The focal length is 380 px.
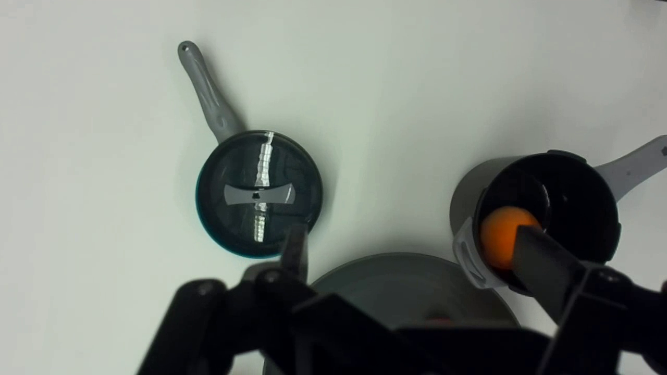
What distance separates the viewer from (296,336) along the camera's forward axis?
3.79 inches

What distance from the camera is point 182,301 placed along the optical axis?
0.103m

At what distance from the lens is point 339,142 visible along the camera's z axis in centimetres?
37.6

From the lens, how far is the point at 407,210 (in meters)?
0.381

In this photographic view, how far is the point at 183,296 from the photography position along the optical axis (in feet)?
0.345

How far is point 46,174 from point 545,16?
51.1 centimetres

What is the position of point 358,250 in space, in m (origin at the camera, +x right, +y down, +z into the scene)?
(0.024, 0.061, 0.383)

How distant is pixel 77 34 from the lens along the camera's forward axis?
1.219ft

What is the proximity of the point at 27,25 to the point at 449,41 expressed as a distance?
410mm

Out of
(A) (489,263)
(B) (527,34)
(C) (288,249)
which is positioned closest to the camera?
(C) (288,249)

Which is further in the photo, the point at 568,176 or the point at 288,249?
the point at 568,176

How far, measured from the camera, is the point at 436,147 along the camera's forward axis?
0.378m

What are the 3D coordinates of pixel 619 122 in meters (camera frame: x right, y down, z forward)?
(0.281, -0.067, 0.378)

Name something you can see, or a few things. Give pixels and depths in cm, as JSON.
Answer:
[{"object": "small lidded pan", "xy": [259, 219], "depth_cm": 35.4}, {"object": "orange ball", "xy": [499, 234], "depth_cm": 33.2}]

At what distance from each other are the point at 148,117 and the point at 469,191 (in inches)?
12.27

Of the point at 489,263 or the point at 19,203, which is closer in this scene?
the point at 489,263

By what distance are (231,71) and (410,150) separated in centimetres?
19.2

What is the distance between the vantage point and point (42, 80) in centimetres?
37.1
